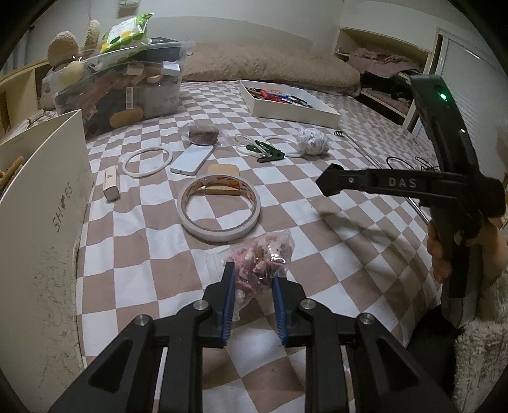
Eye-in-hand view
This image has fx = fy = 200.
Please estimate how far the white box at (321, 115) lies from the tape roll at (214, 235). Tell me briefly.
Around 0.485 meters.
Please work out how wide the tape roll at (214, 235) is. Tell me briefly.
Probably around 0.087 meters.
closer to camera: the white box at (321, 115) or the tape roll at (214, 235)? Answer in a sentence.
That would be the tape roll.
